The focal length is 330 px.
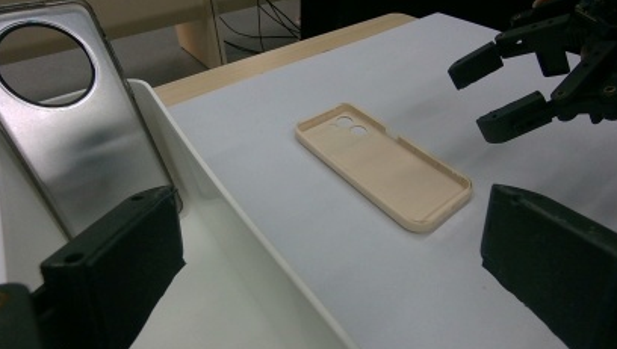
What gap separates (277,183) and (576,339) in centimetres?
24.5

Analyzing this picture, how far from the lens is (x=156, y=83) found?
1798 millimetres

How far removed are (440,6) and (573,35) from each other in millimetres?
1104

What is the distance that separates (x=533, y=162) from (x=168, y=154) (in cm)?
33.9

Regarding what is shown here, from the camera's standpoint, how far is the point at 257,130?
1.161ft

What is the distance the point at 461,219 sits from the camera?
0.269 meters

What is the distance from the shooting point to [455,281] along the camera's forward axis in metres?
0.228

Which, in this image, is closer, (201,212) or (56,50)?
(201,212)

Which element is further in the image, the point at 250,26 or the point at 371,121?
the point at 250,26

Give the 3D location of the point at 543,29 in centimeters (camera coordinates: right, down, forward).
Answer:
(17.3, -10.7, 24.1)

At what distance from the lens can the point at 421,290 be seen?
0.223 m

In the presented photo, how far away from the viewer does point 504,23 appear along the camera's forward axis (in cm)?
103.2

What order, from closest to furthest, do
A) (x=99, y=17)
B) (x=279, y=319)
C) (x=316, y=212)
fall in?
1. (x=279, y=319)
2. (x=316, y=212)
3. (x=99, y=17)

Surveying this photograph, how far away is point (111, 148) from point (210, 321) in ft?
0.460

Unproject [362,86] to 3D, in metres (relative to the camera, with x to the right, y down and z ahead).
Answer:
(0.070, -0.114, 0.427)

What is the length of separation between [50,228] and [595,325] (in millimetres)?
262

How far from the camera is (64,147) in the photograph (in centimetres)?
21.7

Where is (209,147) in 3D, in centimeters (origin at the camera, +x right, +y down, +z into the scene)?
(-10.1, -2.8, 33.3)

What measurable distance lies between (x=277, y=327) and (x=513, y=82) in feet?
1.425

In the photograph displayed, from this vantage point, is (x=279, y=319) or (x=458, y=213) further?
(x=458, y=213)

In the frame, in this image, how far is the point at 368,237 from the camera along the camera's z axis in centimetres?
25.4

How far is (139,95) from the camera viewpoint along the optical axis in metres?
0.241

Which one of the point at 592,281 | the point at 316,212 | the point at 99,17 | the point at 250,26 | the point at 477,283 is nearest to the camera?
the point at 592,281
